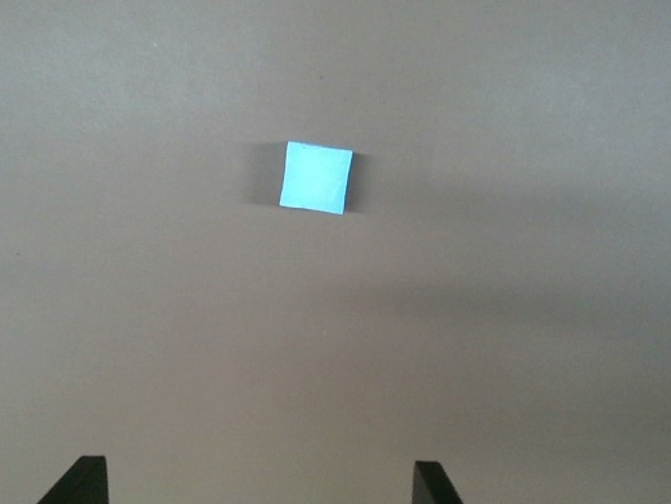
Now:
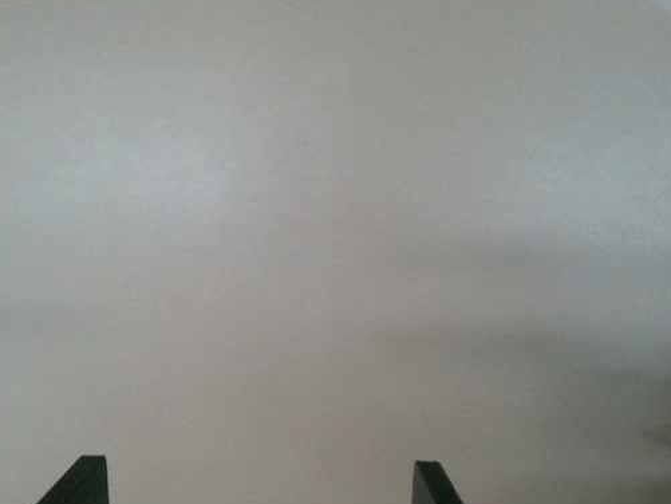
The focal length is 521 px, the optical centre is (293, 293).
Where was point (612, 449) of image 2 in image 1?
[646, 326]
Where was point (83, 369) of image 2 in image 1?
[105, 246]
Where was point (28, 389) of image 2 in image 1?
[44, 268]
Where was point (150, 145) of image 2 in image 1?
out of view
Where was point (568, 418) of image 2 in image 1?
[607, 296]
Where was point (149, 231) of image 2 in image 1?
[176, 89]
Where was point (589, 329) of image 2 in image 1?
[640, 204]
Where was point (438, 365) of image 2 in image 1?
[483, 241]
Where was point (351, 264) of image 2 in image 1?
[399, 131]
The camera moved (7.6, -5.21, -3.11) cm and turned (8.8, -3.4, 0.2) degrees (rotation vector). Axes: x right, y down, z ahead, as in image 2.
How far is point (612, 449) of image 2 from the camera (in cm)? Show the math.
Same point in image 1: (646, 326)
Lens distortion: small
Corrected for the turn = (646, 326) rotated by (-8.8, 3.4, -0.2) degrees = (702, 410)
Shift in x = 702 − 612 = 90 px
Pixels from centre = 702 − 293 = 409 px
Depth = (focal length × move right − pixels from centre × move ahead) ÷ shift = (521 × 7.6 − 409 × (-3.11)) ÷ 90 = (3959.6 − (-1271.99)) ÷ 90 = 5231.59 ÷ 90 = 58.1 cm
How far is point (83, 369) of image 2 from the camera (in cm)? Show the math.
Same point in image 1: (105, 246)
Lens distortion: small
Corrected for the turn = (105, 246) rotated by (-8.8, 3.4, -0.2) degrees = (140, 327)
Shift in x = 140 − 83 = 57 px
Pixels from centre = 140 − 293 = -153 px
Depth = (focal length × move right − pixels from centre × move ahead) ÷ shift = (521 × 7.6 − (-153) × (-3.11)) ÷ 57 = (3959.6 − 475.83) ÷ 57 = 3483.77 ÷ 57 = 61.1 cm
